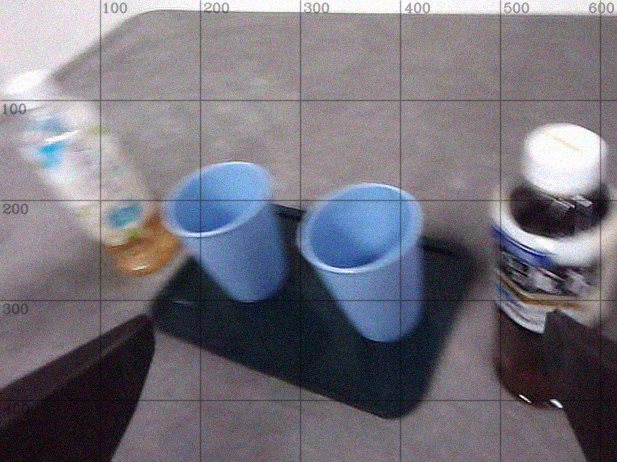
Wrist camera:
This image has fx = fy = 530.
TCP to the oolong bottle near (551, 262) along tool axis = 12 centimetres.
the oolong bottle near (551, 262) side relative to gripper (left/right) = Right.
